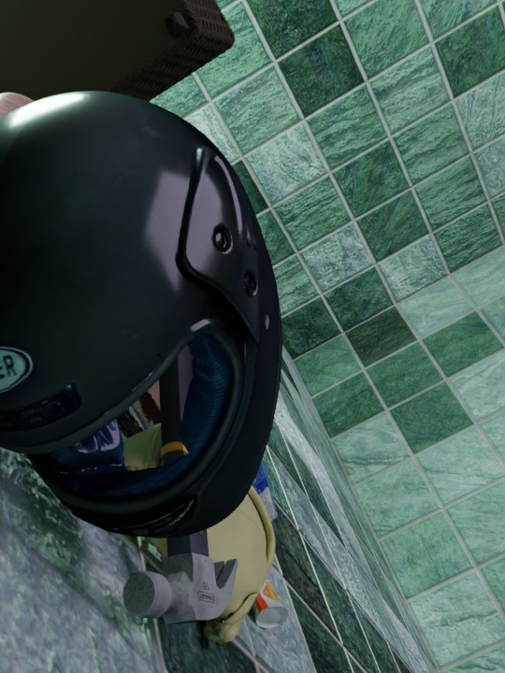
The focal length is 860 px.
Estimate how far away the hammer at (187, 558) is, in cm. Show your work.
Edge pixels: (200, 347), (198, 622)
Actual size across the line of sight ≈ 24.7 cm
Apparent size = sqrt((200 - 198)^2 + (622 - 347)^2) = 275 px
Depth = focal length * actual size / apparent size = 860 * 24.7 / 275 = 77.2 cm
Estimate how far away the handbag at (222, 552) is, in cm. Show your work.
Edge pixels: (155, 425), (155, 619)
Actual size across the line of sight ≈ 19.3 cm
Apparent size = 619 - 425 = 194 px
Depth = focal length * actual size / apparent size = 860 * 19.3 / 194 = 85.6 cm
